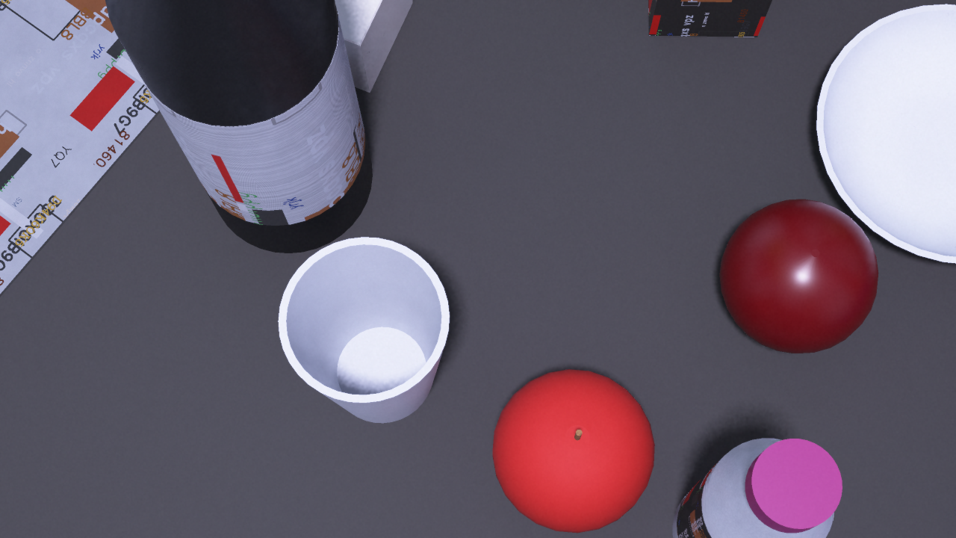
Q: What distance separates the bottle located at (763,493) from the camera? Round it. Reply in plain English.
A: 46 centimetres from the camera.
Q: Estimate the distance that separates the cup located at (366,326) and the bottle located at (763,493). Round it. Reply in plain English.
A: Roughly 22 centimetres in a straight line.
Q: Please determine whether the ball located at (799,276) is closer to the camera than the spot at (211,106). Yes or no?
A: No.
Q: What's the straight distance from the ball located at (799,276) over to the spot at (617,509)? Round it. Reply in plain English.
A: Roughly 12 centimetres in a straight line.
